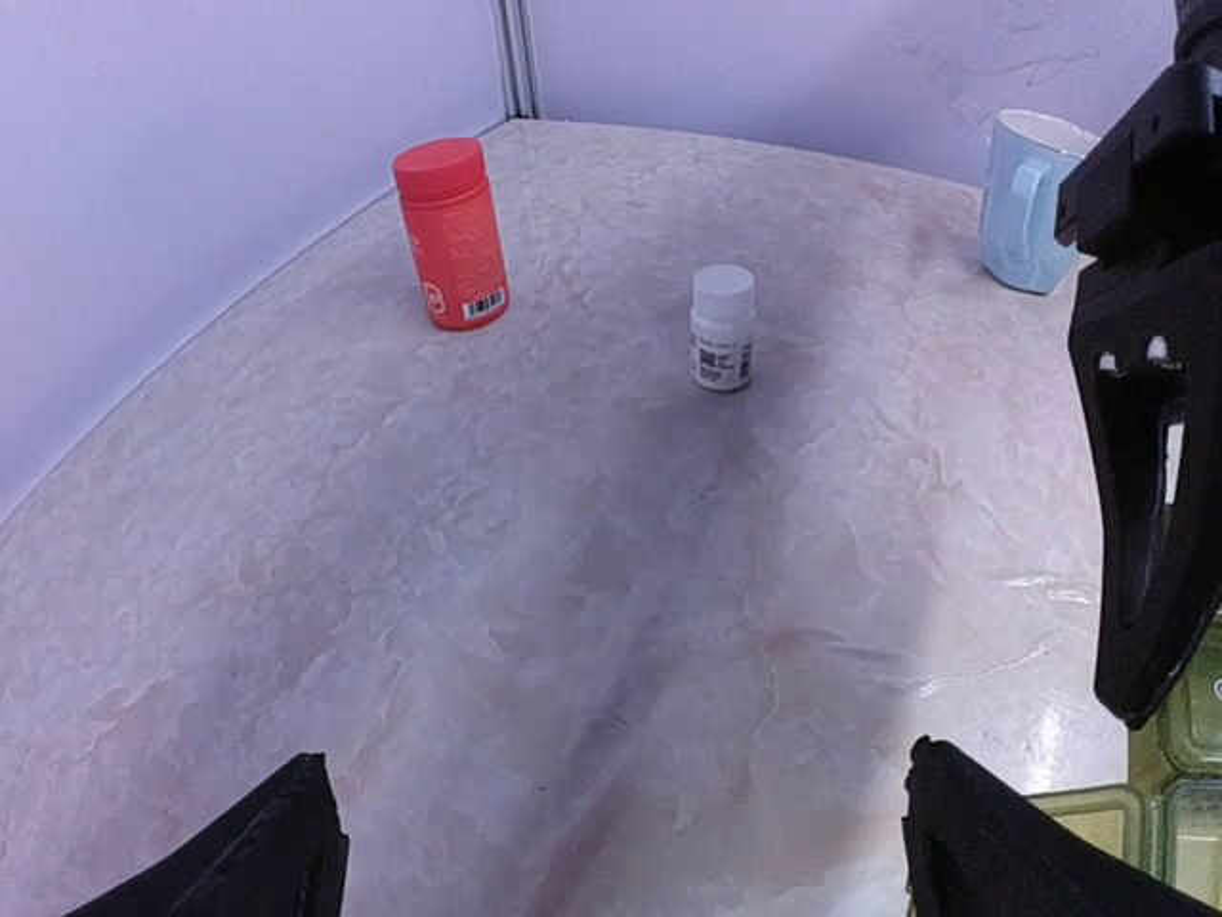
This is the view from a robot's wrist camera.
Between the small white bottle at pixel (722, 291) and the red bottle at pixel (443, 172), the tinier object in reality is the small white bottle.
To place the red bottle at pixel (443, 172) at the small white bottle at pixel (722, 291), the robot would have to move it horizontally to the right in the image.
